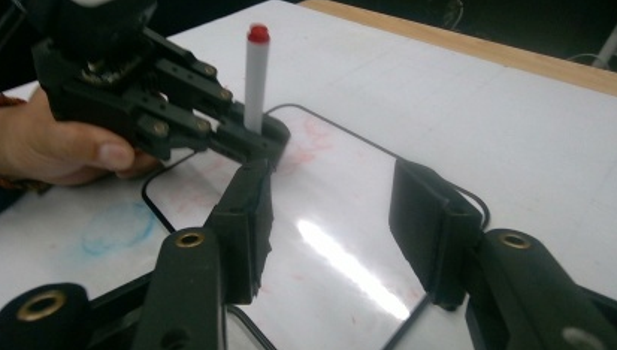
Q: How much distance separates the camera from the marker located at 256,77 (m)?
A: About 0.171 meters.
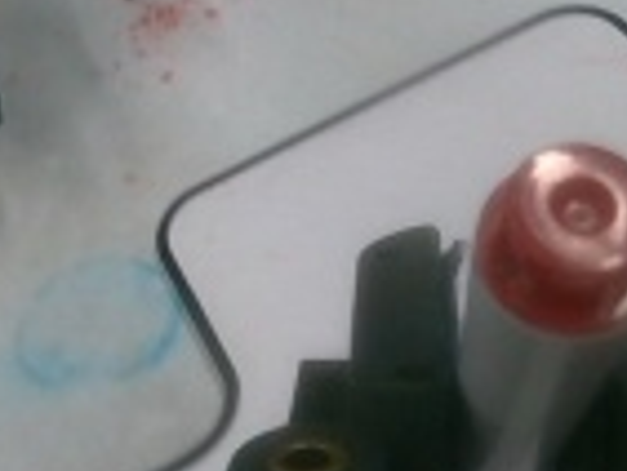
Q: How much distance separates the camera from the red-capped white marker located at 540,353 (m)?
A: About 0.072 meters.
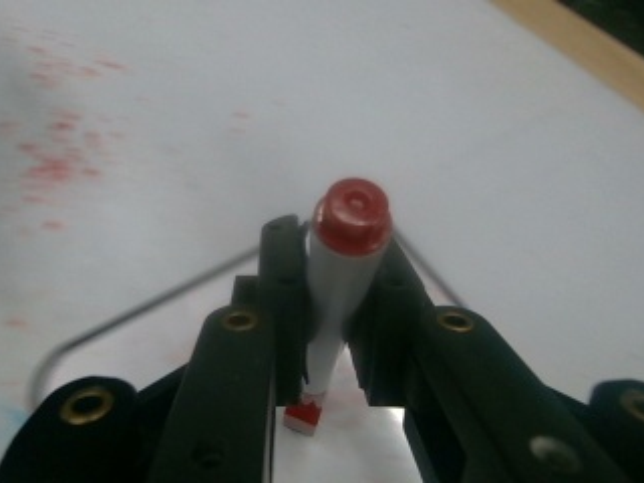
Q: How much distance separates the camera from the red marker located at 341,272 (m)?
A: About 0.077 meters.
